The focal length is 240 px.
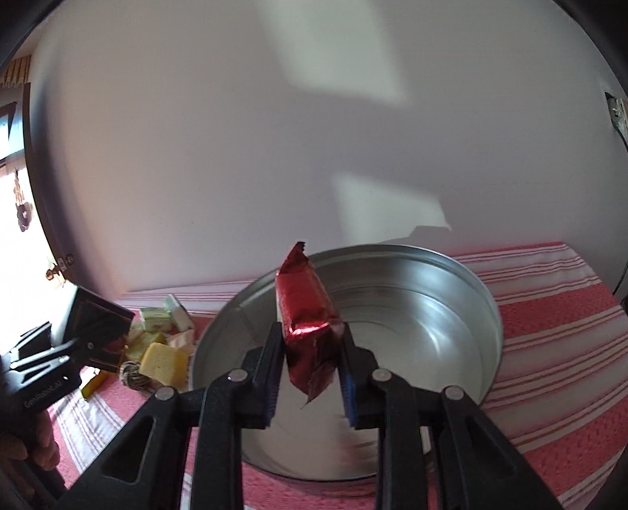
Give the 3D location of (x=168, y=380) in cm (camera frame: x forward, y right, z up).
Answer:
(21.2, -16.5, -14.0)

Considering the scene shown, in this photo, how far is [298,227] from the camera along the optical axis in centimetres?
39.9

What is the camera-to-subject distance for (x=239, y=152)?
35.9 cm

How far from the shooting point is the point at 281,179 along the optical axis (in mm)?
365

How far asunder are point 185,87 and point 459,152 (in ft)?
1.518

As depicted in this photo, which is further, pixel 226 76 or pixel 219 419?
pixel 226 76

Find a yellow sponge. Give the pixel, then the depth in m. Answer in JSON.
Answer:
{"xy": [164, 361], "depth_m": 0.228}

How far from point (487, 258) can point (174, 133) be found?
0.579 metres

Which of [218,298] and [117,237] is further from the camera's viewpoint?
[117,237]

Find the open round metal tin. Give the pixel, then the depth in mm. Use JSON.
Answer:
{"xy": [453, 338], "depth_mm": 190}

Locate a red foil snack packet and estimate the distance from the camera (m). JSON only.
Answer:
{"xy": [309, 314], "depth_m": 0.099}

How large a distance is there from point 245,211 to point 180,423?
38.5 cm

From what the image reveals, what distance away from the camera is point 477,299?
17.6cm

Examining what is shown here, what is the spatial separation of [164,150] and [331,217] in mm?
361

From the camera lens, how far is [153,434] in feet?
0.144

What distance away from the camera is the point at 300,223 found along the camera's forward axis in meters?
0.394

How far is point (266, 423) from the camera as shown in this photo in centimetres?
6.3

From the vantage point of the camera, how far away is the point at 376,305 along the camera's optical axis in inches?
10.64

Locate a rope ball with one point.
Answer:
(131, 373)

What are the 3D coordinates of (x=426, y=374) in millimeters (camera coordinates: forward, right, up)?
(175, 99, -103)

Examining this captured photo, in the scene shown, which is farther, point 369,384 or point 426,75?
point 426,75
